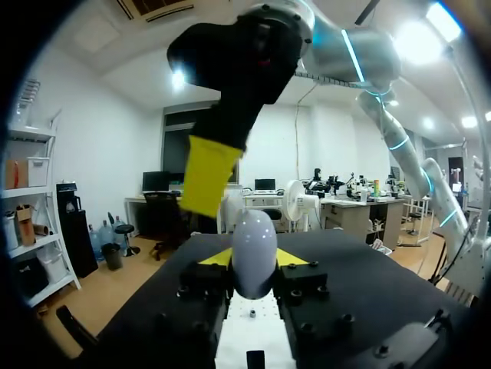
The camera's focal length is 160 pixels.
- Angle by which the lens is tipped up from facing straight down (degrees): 88°
